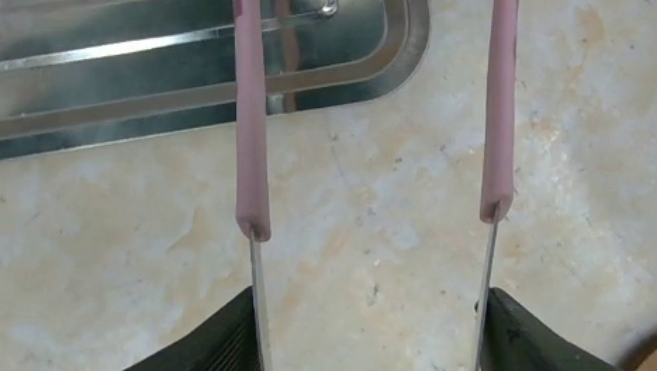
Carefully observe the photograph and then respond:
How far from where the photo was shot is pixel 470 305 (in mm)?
299

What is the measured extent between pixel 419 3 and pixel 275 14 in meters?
0.067

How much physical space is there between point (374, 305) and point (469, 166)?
0.272 ft

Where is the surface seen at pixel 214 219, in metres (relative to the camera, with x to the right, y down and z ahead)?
(-0.054, 0.017, 0.296)

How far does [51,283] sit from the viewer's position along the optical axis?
297 millimetres

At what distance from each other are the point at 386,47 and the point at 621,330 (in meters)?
0.187

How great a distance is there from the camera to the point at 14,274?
29.7 cm

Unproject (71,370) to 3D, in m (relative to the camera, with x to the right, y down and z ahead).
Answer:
(-0.125, 0.091, 0.300)

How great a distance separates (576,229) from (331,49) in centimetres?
15.0

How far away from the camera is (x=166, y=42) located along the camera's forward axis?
290 mm

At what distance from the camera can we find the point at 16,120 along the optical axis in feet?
0.951

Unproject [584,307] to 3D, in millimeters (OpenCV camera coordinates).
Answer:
(131, 62, 299)

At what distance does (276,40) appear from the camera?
0.290 m

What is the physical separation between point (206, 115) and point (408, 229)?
110mm

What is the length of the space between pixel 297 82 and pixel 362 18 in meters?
0.042

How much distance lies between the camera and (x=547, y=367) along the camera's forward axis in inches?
3.61

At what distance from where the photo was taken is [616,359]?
0.301 m

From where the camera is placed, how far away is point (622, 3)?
29.0 centimetres
